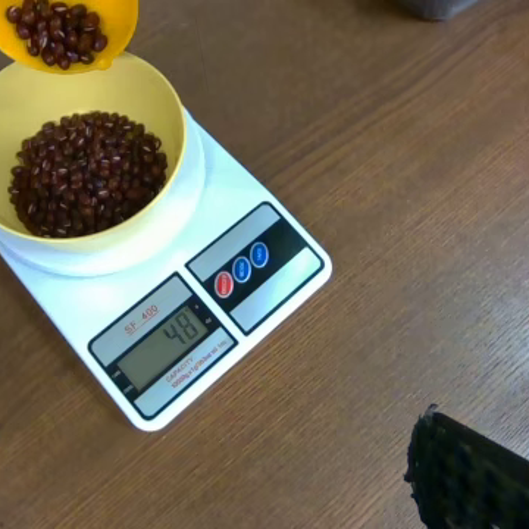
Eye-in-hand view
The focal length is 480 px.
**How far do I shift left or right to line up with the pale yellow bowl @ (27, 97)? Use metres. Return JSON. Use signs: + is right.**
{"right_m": -0.099}

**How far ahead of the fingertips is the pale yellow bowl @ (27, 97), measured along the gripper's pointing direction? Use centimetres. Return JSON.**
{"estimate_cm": 22.2}

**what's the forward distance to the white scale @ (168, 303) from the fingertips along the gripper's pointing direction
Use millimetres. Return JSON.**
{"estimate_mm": 171}

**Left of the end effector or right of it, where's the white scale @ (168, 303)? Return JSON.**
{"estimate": "left"}

